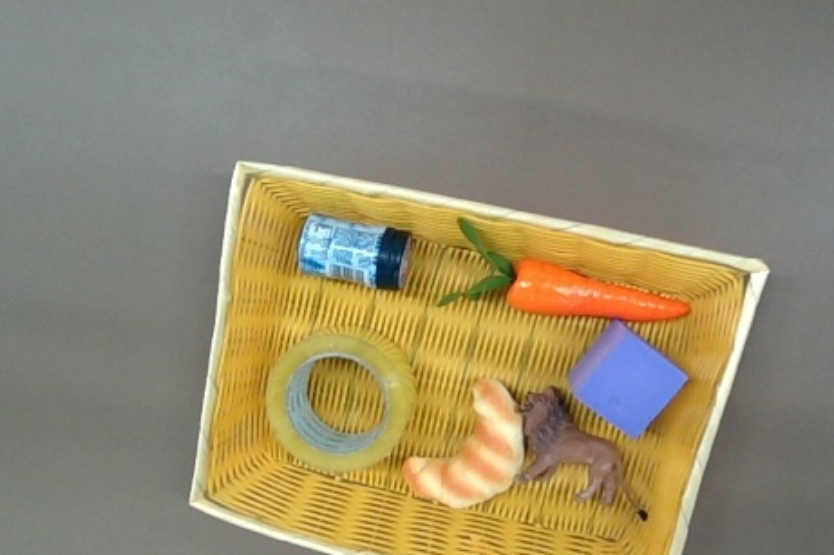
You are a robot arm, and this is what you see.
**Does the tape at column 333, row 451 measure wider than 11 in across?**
no

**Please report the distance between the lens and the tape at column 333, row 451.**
Somewhere near 55.4 cm.

